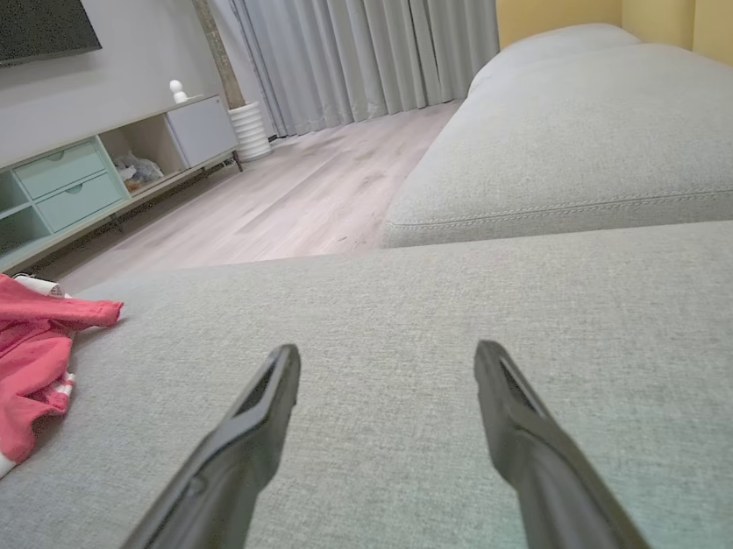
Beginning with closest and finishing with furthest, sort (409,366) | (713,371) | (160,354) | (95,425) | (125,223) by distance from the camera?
(713,371), (409,366), (95,425), (160,354), (125,223)

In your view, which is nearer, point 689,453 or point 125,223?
point 689,453

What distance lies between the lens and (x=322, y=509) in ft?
0.476

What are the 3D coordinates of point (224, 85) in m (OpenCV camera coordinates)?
(-0.988, -1.315, 3.215)

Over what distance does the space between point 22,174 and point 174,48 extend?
1.670m

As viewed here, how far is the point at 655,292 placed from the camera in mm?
204

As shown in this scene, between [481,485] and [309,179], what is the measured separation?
232.9cm

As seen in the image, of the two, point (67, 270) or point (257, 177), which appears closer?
point (67, 270)

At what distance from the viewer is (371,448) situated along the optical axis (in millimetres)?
162

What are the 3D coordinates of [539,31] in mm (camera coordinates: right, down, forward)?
(938, -1314, 2444)

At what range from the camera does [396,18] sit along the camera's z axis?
3.327 meters

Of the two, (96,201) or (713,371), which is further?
(96,201)

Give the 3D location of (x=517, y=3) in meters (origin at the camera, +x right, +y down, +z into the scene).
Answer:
(0.823, -1.472, 2.470)

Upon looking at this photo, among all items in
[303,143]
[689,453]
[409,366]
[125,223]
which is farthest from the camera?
[303,143]

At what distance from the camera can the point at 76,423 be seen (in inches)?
9.38

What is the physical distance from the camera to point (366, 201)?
5.728 feet

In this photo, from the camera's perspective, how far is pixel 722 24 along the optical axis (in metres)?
0.947

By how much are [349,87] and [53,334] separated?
3.688m

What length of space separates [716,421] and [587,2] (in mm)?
2704

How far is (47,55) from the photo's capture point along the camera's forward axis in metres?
2.223

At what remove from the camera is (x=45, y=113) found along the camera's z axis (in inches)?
89.37

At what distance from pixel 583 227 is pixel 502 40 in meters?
2.610

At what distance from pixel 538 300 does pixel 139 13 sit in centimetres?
341.2
